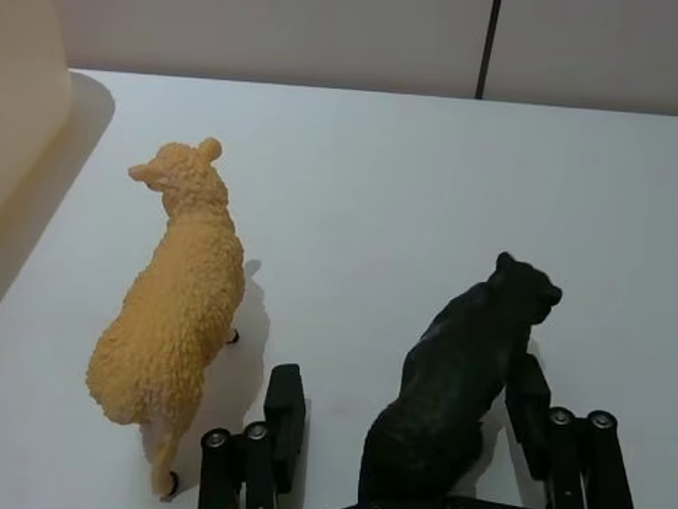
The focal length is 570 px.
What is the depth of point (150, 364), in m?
0.133
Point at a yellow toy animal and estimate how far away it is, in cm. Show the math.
Location: (149, 361)
Edge pixels: (122, 304), (230, 327)
Size in pixels = √((230 − 122)² + (327 − 304)²) = 110 px
Real size ≈ 2.8 cm
Depth = focal length × real size ÷ size in pixels = 570 × 2.8 ÷ 110 = 14.5 cm
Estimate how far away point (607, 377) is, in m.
0.211
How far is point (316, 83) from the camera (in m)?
0.357
